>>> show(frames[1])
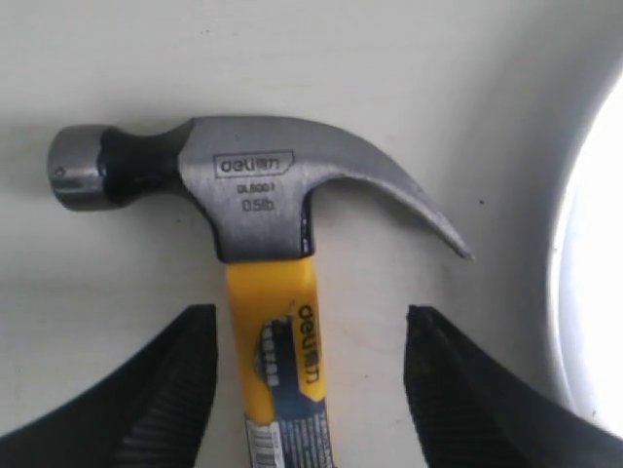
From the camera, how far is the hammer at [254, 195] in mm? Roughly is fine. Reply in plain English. Looking through the camera, the hammer at [254, 195] is about 114 mm away.
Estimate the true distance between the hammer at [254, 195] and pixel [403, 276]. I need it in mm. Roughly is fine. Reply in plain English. A string stretched from the hammer at [254, 195] to pixel [403, 276] would measure 60 mm.
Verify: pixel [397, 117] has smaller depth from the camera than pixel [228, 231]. no
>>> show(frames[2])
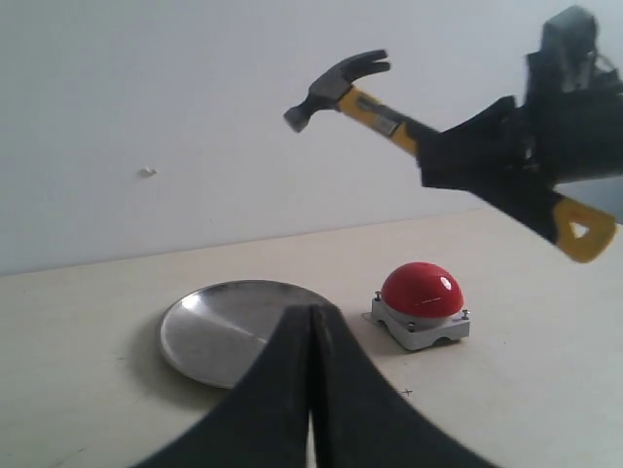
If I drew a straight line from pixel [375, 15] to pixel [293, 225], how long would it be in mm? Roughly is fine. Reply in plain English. distance from pixel [375, 15] to pixel [293, 225] is roughly 354 mm
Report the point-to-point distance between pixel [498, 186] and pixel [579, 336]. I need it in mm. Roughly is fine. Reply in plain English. Measured point to point, pixel [498, 186] and pixel [579, 336] are 356 mm apart.
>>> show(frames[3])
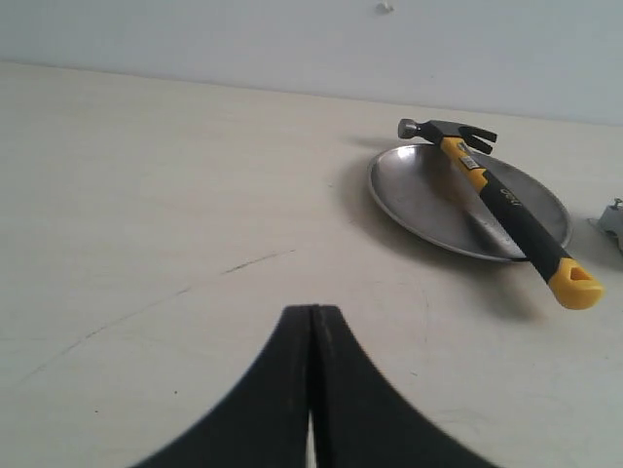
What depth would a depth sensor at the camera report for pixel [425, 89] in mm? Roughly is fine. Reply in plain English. The distance between the lens and pixel [425, 89] is 693 mm.
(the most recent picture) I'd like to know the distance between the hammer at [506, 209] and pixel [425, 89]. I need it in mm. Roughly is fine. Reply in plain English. A straight line from the hammer at [506, 209] to pixel [425, 89] would be 320 mm long.
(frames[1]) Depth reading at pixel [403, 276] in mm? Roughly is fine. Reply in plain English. Seen from the camera, pixel [403, 276] lies at a depth of 149 mm.
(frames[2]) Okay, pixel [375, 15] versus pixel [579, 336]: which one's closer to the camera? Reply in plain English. In the comparison between pixel [375, 15] and pixel [579, 336], the closer to the camera is pixel [579, 336].
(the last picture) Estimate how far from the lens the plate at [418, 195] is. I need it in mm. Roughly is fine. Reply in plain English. The range from the camera to the plate at [418, 195] is 494 mm.
